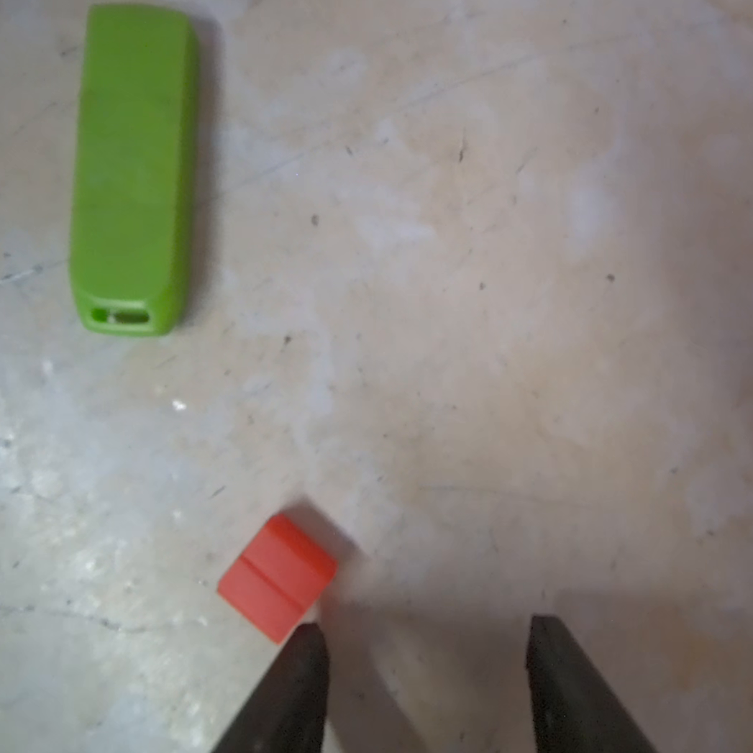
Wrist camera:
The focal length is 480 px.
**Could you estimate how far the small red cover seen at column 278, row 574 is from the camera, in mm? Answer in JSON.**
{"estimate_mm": 93}

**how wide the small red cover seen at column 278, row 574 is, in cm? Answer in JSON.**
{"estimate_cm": 1.7}

